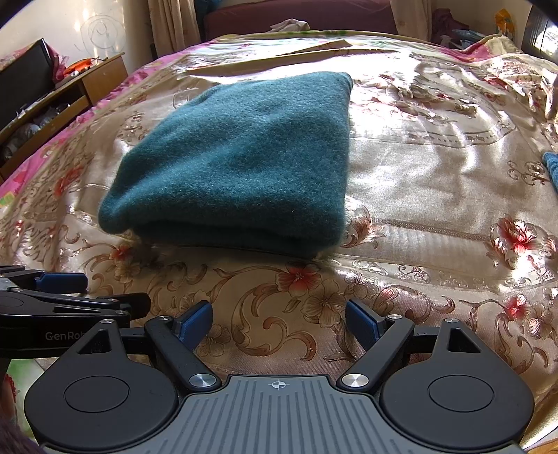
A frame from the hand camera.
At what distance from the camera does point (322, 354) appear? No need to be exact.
approximately 144 millimeters
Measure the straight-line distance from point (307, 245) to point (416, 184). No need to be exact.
approximately 152 millimeters
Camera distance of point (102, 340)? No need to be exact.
approximately 67 millimeters
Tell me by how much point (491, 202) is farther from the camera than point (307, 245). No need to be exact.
approximately 38 millimeters
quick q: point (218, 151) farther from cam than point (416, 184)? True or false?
false
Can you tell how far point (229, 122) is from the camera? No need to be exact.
approximately 224 millimeters
